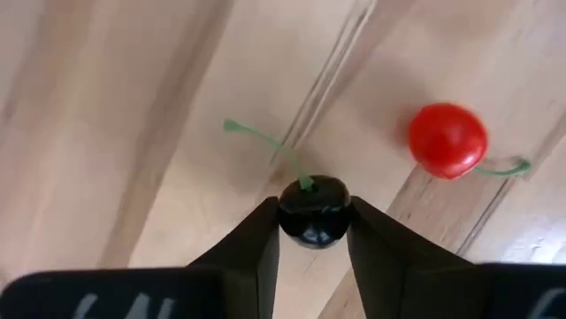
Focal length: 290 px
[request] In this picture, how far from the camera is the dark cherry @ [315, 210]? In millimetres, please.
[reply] 94 millimetres.
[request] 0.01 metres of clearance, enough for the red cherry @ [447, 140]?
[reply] No.
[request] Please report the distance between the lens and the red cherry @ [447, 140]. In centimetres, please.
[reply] 9.2 centimetres.
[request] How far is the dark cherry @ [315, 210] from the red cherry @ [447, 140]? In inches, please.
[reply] 1.9 inches.
